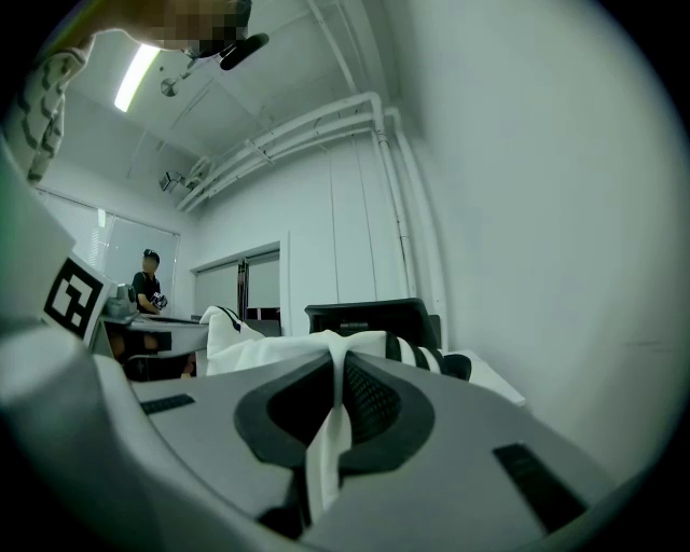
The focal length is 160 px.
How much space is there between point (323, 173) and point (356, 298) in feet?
4.17

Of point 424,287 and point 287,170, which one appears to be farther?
point 287,170

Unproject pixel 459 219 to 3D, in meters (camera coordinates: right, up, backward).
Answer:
(0.828, 0.388, -1.009)

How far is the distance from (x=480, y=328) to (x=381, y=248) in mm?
886

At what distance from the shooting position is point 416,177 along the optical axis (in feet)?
3.74

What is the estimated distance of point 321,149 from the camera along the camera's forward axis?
1558mm

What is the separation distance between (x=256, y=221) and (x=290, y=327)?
125.5 centimetres

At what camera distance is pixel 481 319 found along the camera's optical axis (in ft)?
2.74

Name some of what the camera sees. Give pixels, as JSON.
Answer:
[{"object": "bystander", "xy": [145, 286]}, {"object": "cloth", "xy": [415, 349]}]

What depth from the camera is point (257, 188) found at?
180.2cm

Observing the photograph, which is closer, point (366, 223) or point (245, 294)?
point (366, 223)

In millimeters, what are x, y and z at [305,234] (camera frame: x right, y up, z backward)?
(-367, 352, -1452)

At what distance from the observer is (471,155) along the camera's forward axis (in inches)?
25.51

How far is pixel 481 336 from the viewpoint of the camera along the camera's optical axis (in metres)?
0.81

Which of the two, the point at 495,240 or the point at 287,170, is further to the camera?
the point at 287,170

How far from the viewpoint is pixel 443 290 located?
3.220 feet

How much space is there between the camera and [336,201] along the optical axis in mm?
1398

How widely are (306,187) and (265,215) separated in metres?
0.56
